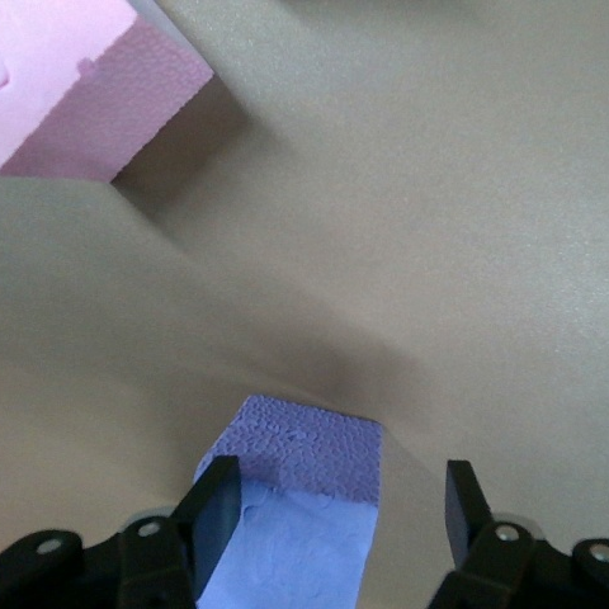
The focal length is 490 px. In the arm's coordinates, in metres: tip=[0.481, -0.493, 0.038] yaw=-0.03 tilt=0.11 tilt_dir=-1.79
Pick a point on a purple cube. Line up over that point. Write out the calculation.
Purple cube: at (300, 476)
Spot straight below the gripper: (342, 495)
Gap right in the image ≈ -0.013 m
Gap up in the image ≈ 0.012 m
Image right, in the arm's axes = (cos(yaw), sin(yaw)) = (cos(-0.03), sin(-0.03)) = (1.000, -0.030)
Image up, in the arm's axes = (-sin(yaw), cos(yaw)) = (0.030, 1.000)
Move = gap right × image right + gap up × image up = -0.013 × (1.000, -0.030) + 0.012 × (0.030, 1.000) = (-0.013, 0.012) m
Target = tip + move = (0.481, -0.493) + (-0.013, 0.012) = (0.468, -0.481) m
Distance to move = √((-0.013)² + 0.012²) = 0.018 m
Lined up already (within 0.02 m)? 0.018 < 0.02, so yes
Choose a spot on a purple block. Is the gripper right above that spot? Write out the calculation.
Purple block: at (297, 506)
Spot straight below the gripper: (342, 495)
Gap right in the image ≈ -0.012 m
Gap up in the image ≈ 0.007 m (as if seen from straight overhead; perspective puts the point's pixel below the landing spot)
Image right, in the arm's axes = (cos(yaw), sin(yaw)) = (cos(-0.03), sin(-0.03)) = (1.000, -0.030)
Image up, in the arm's axes = (-sin(yaw), cos(yaw)) = (0.030, 1.000)
Move = gap right × image right + gap up × image up = -0.012 × (1.000, -0.030) + 0.007 × (0.030, 1.000) = (-0.012, 0.007) m
Target = tip + move = (0.481, -0.493) + (-0.012, 0.007) = (0.469, -0.486) m
Distance to move = √((-0.012)² + 0.007²) = 0.014 m
Lined up (within 0.02 m)? 0.014 < 0.02, so yes
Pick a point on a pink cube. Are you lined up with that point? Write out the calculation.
Pink cube: at (72, 84)
Spot straight below the gripper: (342, 495)
Gap right in the image ≈ -0.065 m
Gap up in the image ≈ 0.127 m
Image right, in the arm's axes = (cos(yaw), sin(yaw)) = (cos(-0.03), sin(-0.03)) = (1.000, -0.030)
Image up, in the arm's axes = (-sin(yaw), cos(yaw)) = (0.030, 1.000)
Move = gap right × image right + gap up × image up = -0.065 × (1.000, -0.030) + 0.127 × (0.030, 1.000) = (-0.061, 0.129) m
Target = tip + move = (0.481, -0.493) + (-0.061, 0.129) = (0.420, -0.364) m
Distance to move = √((-0.061)² + 0.129²) = 0.143 m
Lined up (within 0.02 m)? 0.143 ≥ 0.02, so no
